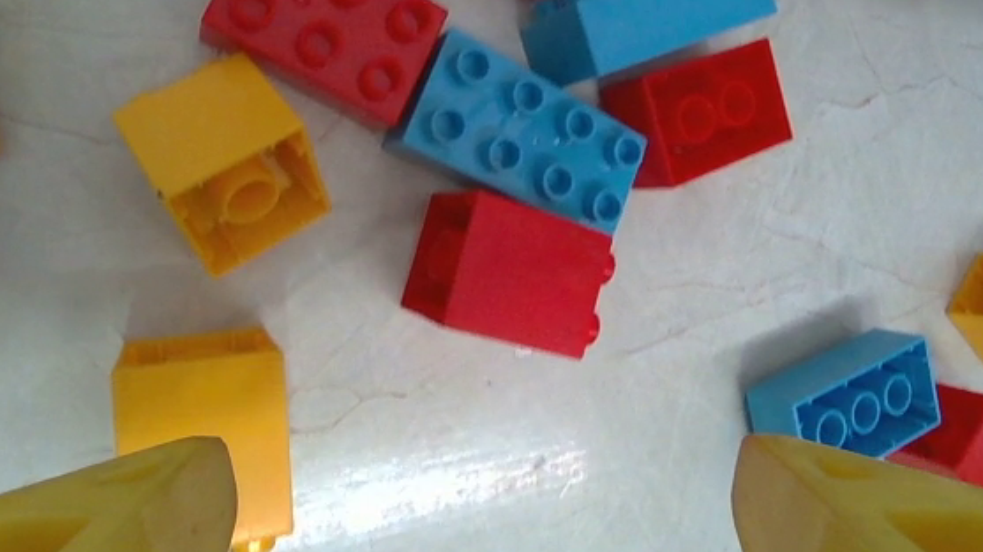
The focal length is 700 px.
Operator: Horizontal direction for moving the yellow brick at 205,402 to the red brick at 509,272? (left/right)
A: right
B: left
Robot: A
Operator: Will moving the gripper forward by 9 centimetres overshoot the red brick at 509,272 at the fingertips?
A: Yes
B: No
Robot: A
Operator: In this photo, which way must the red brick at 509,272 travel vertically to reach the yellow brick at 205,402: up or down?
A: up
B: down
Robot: B
